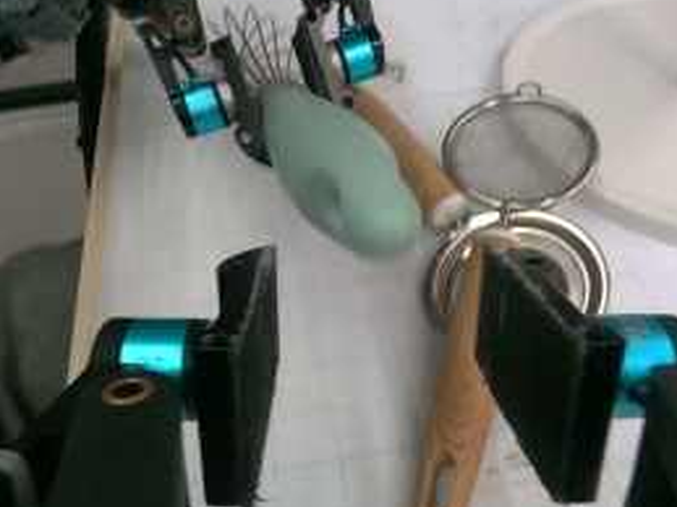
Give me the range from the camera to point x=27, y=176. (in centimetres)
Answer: ~125.4 cm
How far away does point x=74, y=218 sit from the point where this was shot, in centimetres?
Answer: ~116.6 cm
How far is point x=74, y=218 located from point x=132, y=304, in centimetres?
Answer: ~102.3 cm
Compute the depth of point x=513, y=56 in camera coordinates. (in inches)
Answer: ~13.2 in
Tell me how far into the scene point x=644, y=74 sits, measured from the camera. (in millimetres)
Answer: ~318 mm
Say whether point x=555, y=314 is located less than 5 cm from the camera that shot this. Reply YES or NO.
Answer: NO
